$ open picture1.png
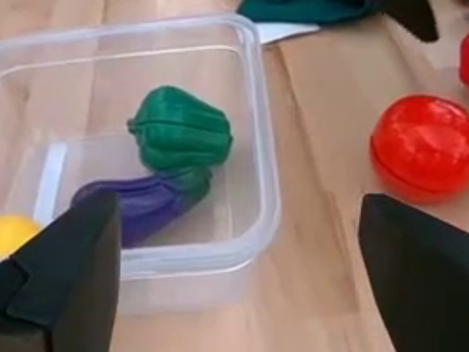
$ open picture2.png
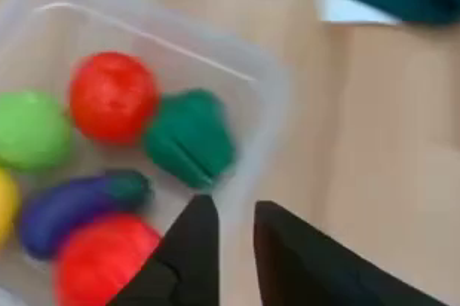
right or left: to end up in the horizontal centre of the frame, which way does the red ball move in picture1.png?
left

